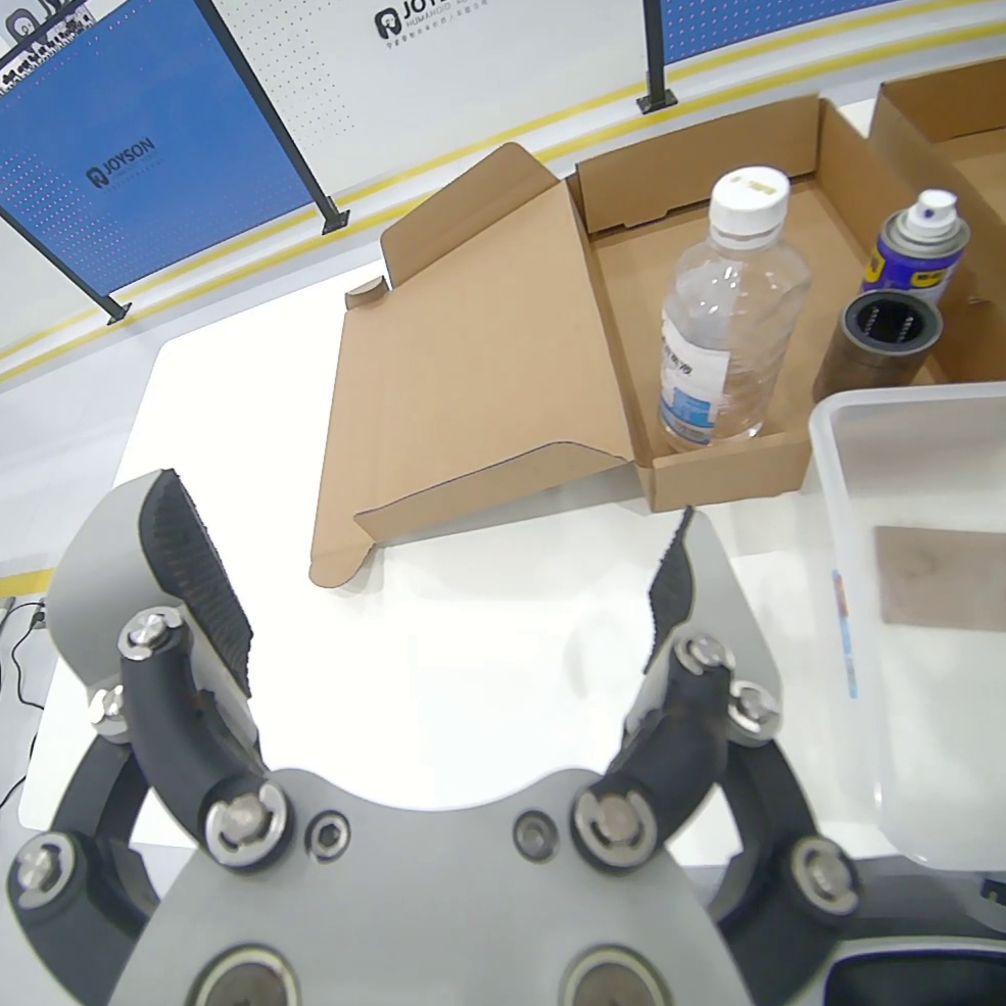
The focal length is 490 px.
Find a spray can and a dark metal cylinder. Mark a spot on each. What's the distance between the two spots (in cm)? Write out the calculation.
Spray can: pixel (920, 241), depth ≈ 25.0 cm
Dark metal cylinder: pixel (884, 335), depth ≈ 27.4 cm
Offset across the image ≈ 4.6 cm
Depth offset = 27.4 − 25.0 = 2.4 cm
Distance = √(offset across the image² + depth offset²) = √(4.6² + 2.4²) = 5.2 cm
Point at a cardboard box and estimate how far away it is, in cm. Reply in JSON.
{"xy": [504, 373], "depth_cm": 38.0}
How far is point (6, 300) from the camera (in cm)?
263.9
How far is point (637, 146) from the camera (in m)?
0.410
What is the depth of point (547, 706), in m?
0.306
